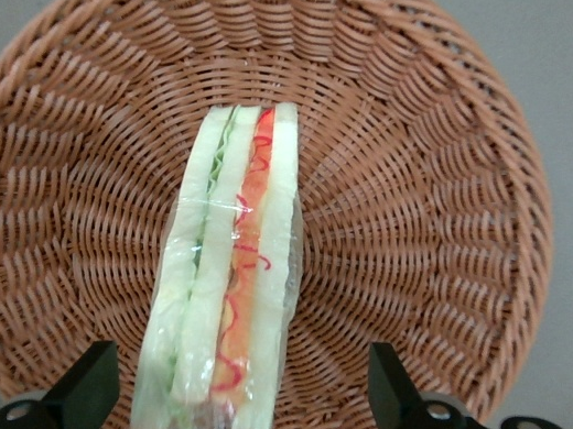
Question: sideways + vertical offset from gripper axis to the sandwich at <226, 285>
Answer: 0.7 cm to the left / 2.6 cm up.

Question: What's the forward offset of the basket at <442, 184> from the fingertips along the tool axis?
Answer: 7.8 cm.

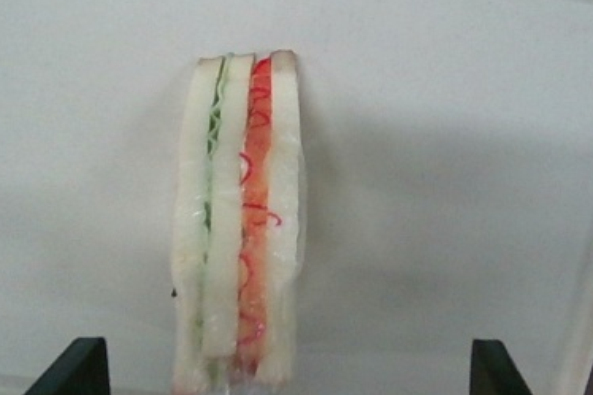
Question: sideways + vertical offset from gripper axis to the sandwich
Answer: 2.8 cm to the left / 1.0 cm up.

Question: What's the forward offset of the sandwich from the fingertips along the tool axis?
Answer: 8.5 cm.

